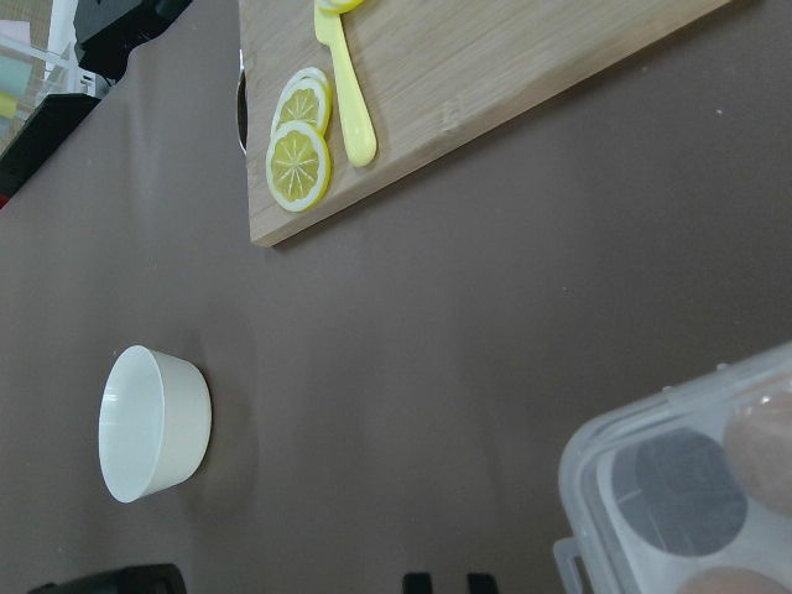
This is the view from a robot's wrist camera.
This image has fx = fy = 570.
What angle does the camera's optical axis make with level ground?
46 degrees
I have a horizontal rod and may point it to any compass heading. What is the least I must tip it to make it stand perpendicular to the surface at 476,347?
90 degrees
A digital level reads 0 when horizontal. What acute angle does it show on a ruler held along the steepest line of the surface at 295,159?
16 degrees
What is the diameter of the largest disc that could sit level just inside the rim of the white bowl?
111 mm
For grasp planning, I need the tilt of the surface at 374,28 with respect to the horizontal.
1 degree
